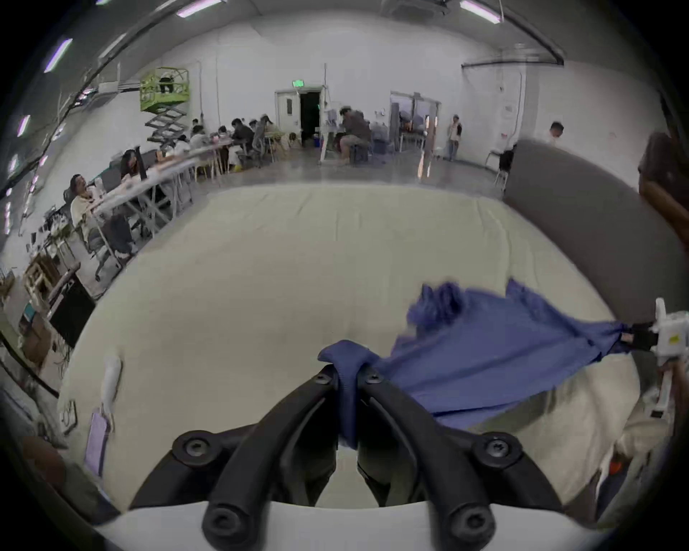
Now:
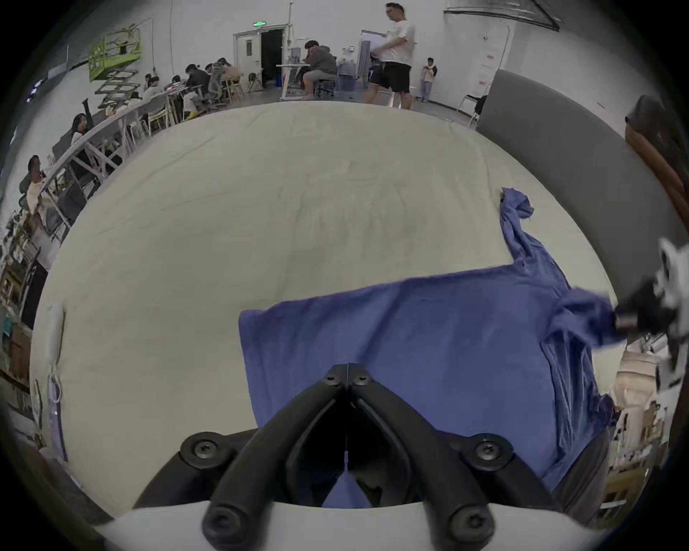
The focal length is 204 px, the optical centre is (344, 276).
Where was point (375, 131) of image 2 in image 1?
[408, 229]
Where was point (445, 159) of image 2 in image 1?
[469, 257]
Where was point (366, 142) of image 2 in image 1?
[400, 245]
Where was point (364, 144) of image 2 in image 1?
[399, 249]
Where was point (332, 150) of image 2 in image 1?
[371, 259]
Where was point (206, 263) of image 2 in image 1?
[273, 368]
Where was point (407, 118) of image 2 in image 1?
[437, 203]
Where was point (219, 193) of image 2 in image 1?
[277, 300]
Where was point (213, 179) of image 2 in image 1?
[270, 281]
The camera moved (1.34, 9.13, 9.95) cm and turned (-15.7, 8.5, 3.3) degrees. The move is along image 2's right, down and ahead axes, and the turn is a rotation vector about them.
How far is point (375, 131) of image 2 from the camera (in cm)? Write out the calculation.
Same point in image 1: (408, 229)
Lens distortion: too large to triangulate
Depth ~ 51.1 cm
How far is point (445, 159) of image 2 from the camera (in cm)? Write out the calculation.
Same point in image 1: (469, 257)
Lens distortion: too large to triangulate
Depth ~ 45.9 cm
